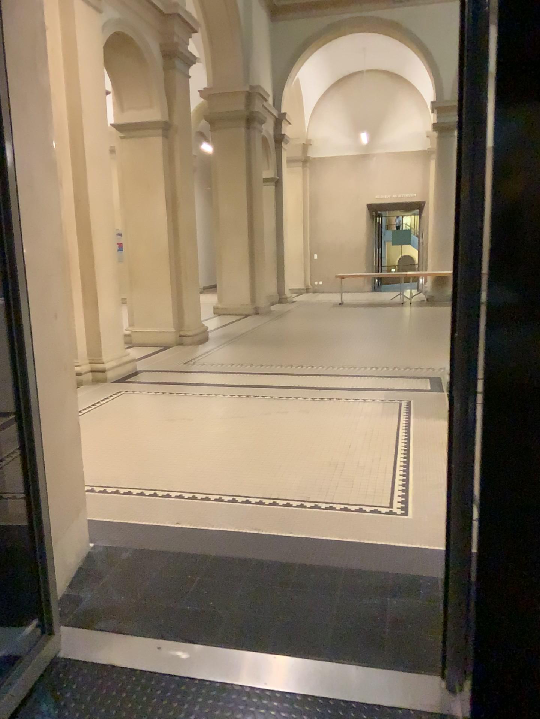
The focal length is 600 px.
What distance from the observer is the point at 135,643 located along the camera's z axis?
83.7 inches

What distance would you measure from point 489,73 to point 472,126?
132mm

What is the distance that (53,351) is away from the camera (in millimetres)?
2455

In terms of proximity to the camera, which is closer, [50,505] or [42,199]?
[42,199]

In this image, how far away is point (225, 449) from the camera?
4.19 m

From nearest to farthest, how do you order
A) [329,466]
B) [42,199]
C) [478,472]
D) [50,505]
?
[478,472]
[42,199]
[50,505]
[329,466]

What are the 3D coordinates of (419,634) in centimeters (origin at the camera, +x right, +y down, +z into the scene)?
(53, 99, 212)

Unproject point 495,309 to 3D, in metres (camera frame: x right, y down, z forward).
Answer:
(0.50, -0.11, 1.32)

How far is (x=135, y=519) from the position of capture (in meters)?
3.15

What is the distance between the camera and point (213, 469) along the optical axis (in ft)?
12.5

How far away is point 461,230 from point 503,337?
448 millimetres

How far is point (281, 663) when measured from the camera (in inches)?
79.1

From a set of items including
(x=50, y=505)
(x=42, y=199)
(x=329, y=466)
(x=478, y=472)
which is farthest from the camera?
(x=329, y=466)

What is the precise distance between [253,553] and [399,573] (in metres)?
0.67

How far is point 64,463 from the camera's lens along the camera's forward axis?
2.60m

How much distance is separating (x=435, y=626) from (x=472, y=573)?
0.85 metres

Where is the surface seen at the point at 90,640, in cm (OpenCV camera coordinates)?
(-65, 102, 214)

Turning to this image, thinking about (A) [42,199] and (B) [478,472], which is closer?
(B) [478,472]

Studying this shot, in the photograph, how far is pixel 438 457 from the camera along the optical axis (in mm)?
3910

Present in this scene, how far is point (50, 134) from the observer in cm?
245

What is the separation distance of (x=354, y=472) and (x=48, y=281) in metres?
2.19

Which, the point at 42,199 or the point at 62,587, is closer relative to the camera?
the point at 42,199

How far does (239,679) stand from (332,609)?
47 centimetres
